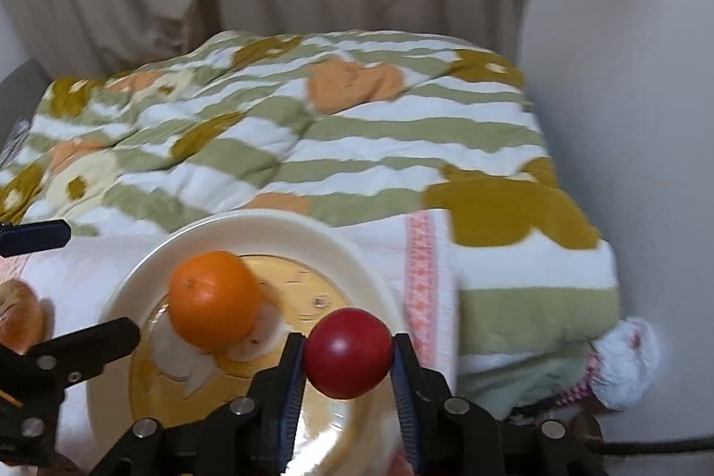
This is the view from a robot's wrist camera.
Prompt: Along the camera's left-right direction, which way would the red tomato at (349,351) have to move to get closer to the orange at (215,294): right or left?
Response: Left.

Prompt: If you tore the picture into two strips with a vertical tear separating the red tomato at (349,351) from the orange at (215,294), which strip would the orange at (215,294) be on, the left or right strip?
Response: Left.

